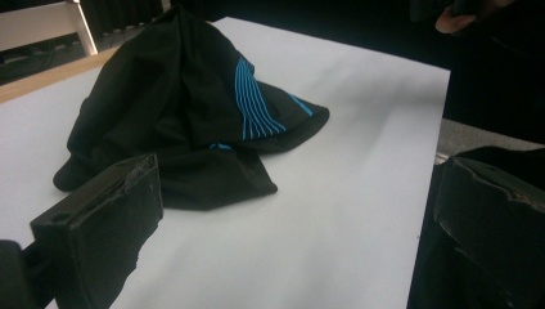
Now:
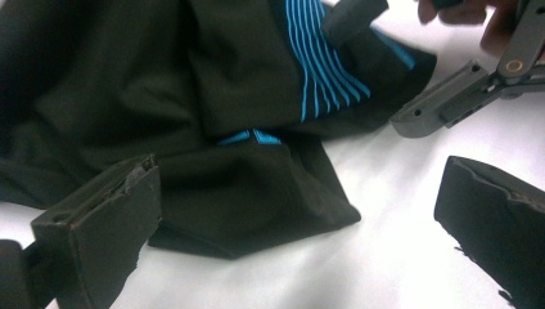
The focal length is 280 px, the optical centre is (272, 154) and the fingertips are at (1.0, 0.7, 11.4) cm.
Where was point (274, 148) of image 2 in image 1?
[227, 151]
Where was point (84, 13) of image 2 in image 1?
[135, 93]
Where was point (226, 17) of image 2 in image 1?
[203, 91]
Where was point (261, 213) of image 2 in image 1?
[221, 183]
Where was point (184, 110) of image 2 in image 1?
[182, 135]
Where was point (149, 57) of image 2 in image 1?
[167, 109]
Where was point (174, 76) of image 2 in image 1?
[177, 119]
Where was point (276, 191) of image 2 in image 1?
[229, 171]
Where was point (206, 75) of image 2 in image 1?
[193, 118]
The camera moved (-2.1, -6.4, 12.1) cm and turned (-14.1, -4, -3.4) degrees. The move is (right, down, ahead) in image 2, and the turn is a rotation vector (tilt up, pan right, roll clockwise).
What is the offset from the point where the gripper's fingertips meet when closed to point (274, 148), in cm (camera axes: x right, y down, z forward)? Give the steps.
In image 1: (227, 151)
Lens distortion: small
Corrected for the turn = (227, 151) rotated by (14.1, 4, 3.4) degrees = (248, 79)
Shift in y = 79 - 148 = -69 px
Pixels from centre = 79 - 154 = -75 px
Depth = (focal length * move down - pixels from centre * move ahead) / shift = (280 * (-6.4) - (-75) * 12.1) / (-69) = (-1792 - (-907.5)) / (-69) = -884.5 / (-69) = 12.8 cm
Right of the camera = (x - centre x) * depth / focal length = (274 - 272) * 12.8 / 280 = 0.1 cm
Down from the camera = (y - centre y) * depth / focal length = (148 - 154) * 12.8 / 280 = -0.3 cm
Offset = (right, down, depth) - fingertips = (0.1, -0.3, 12.8) - (1.0, 0.7, 11.4) = (-0.9, -1.0, 1.4) cm
Is that point where the fingertips would close? no
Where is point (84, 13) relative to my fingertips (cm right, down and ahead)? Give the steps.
In image 1: (135, 93)
Lens distortion: small
Corrected for the turn = (135, 93) rotated by (14.1, 4, 3.4) degrees = (153, 10)
Shift in x = 153 - 84 = 69 px
Pixels from centre = 153 - 272 = -119 px
Depth = (focal length * move right - pixels from centre * move ahead) / shift = (280 * (-2.1) - (-119) * 12.1) / 69 = (-588 - (-1439.9)) / 69 = 851.9 / 69 = 12.3 cm
Right of the camera: about -8.4 cm
Down from the camera: about -6.3 cm
Offset = (right, down, depth) - fingertips = (-8.4, -6.3, 12.3) - (1.0, 0.7, 11.4) = (-9.4, -7.0, 0.9) cm
Is that point where the fingertips would close? no
